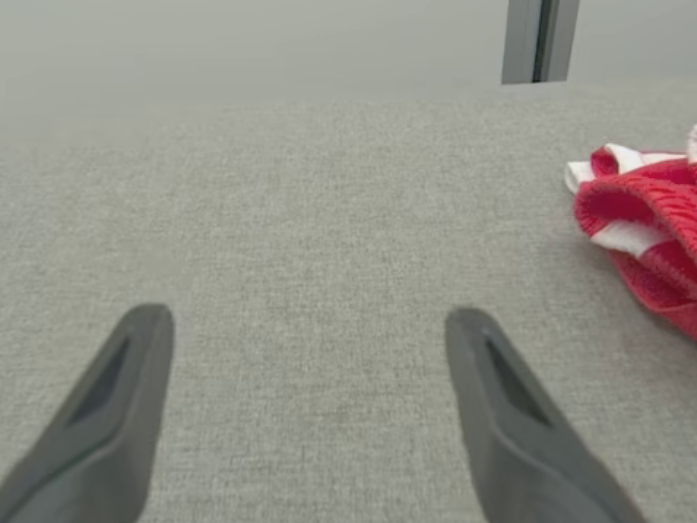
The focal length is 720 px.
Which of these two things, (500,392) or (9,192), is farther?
(9,192)

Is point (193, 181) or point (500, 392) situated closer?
point (500, 392)

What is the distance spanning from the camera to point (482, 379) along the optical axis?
9.0 centimetres

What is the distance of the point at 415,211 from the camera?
0.288 m

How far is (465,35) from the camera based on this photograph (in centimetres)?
67.8

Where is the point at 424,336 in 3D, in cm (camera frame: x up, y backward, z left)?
(-2.4, -22.8, -2.4)

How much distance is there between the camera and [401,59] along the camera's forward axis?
2.266 feet

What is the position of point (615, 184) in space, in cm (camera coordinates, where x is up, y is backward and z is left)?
(2.5, -23.2, -8.6)

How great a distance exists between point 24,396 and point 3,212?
0.131 metres

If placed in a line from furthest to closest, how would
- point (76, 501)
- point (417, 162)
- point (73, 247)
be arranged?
point (417, 162)
point (73, 247)
point (76, 501)

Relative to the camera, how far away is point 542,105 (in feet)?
1.247

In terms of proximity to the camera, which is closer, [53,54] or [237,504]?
[237,504]

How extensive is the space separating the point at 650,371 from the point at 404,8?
1.730ft

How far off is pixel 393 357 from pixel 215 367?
56 millimetres

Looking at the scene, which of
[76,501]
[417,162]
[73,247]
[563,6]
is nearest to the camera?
[76,501]

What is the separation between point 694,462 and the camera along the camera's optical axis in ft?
0.606

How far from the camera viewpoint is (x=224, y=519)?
0.180 metres

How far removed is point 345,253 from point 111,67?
1.718 ft

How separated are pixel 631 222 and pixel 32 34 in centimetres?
63.1

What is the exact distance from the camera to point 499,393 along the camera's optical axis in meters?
0.087

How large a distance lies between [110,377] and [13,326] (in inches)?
7.22

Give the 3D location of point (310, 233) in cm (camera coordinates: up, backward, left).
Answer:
(1.1, -28.1, 1.5)

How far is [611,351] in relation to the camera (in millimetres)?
217
